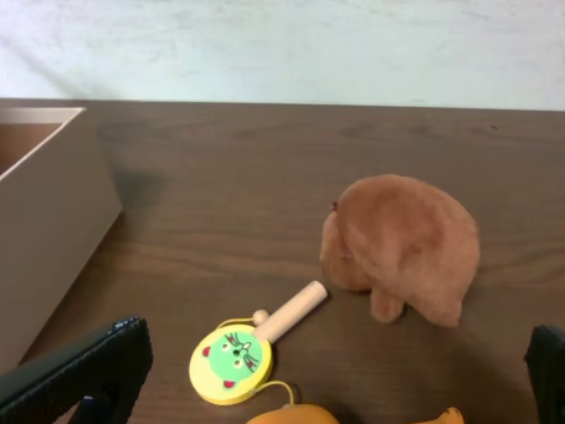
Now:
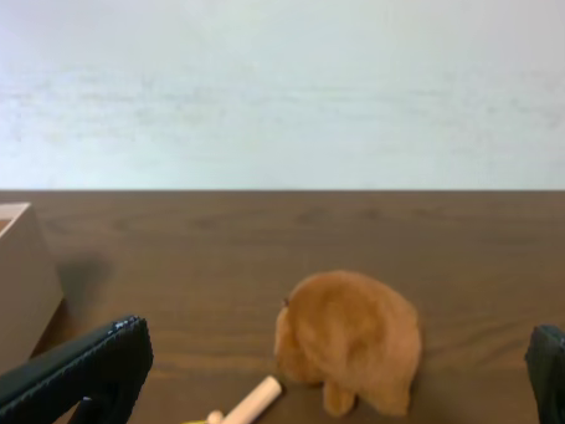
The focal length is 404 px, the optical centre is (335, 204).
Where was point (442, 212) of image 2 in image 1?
[500, 130]
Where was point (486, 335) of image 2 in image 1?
[544, 255]
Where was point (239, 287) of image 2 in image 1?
[283, 197]
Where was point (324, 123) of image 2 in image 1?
[375, 29]
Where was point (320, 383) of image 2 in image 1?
[368, 290]
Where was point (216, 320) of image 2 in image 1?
[261, 226]
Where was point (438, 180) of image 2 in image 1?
[497, 98]
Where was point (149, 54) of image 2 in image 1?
out of view
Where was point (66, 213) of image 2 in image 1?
[111, 121]
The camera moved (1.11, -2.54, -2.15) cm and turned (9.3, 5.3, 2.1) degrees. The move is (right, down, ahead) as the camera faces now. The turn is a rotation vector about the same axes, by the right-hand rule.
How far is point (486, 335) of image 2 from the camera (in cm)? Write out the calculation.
Match in image 1: (544, 255)
Lens distortion: small
Without the rotation = (544, 255) rotated by (-9.3, -5.3, -2.1) degrees = (507, 313)
Shift in y = 313 - 335 = -22 px
Pixels from centre = 313 - 204 = 109 px
Depth = (focal length * move down - pixels from centre * move ahead) / shift = (404 * (-2.54) - 109 * (-2.15)) / (-22) = (-1026.16 - (-234.35)) / (-22) = -791.81 / (-22) = 36.0 cm
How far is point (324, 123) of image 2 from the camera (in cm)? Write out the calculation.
Match in image 1: (375, 29)
Lens distortion: small
Without the rotation = (375, 29) rotated by (-9.3, -5.3, -2.1) degrees = (331, 102)
Shift in y = 102 - 123 = -21 px
Pixels from centre = 102 - 204 = -102 px
Depth = (focal length * move down - pixels from centre * move ahead) / shift = (404 * (-2.54) - (-102) * (-2.15)) / (-21) = (-1026.16 - 219.3) / (-21) = -1245.46 / (-21) = 59.3 cm
